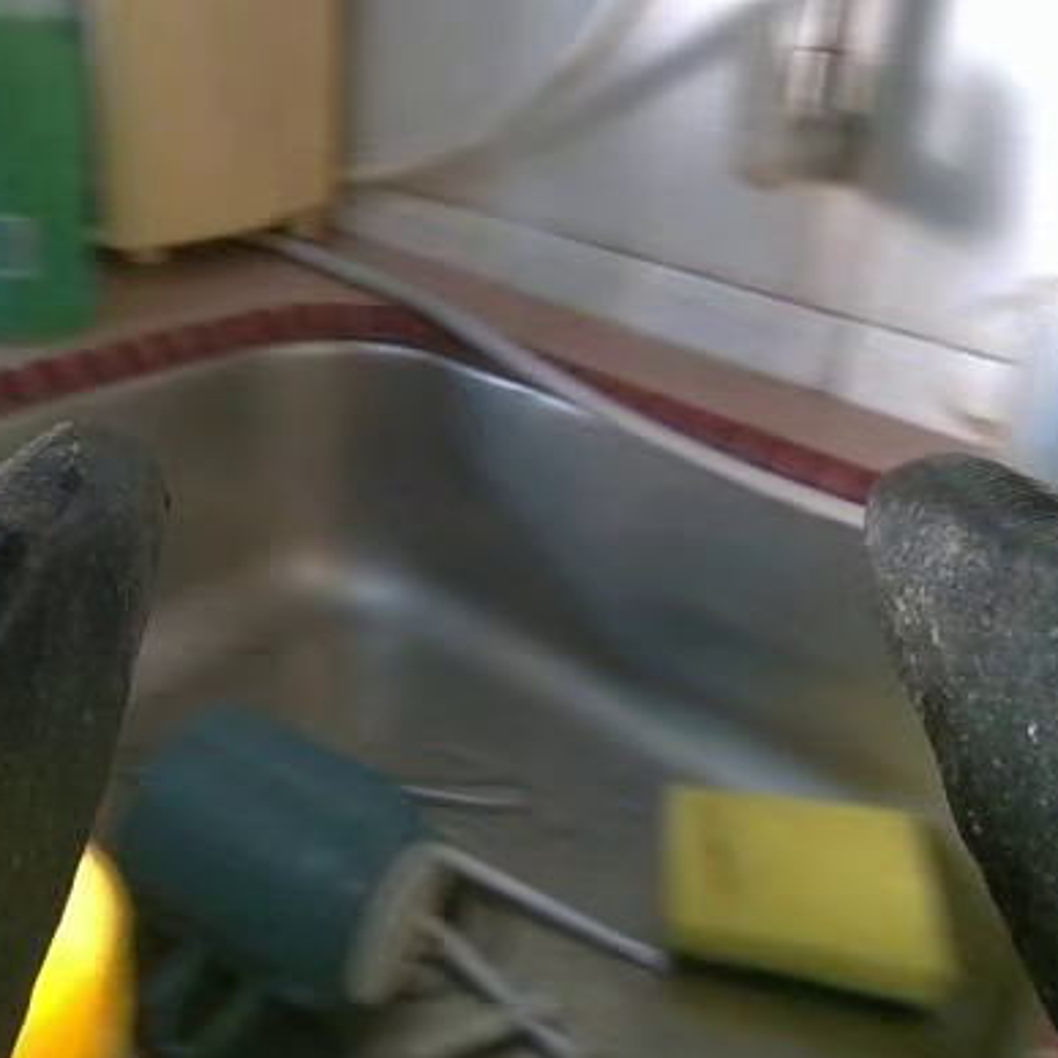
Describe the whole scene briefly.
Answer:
Two dark gripper fingers reach over a stainless steel sink. In the sink are a teal mug lying on its side, some metal utensils and a yellow sponge. Behind the sink are a reddish-brown edge, a pale cable or hose, a green object and a beige box-like object against a light wall.
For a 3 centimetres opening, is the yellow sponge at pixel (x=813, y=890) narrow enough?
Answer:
Nope.
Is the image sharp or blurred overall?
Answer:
Blurred, as if by motion
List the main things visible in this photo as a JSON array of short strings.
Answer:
["metal sink", "teal mug", "yellow sponge", "metal utensils", "pale cable or hose", "green object", "beige box-like object", "dark gripper fingers", "bright yellow object"]
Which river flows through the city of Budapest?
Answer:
The Danube
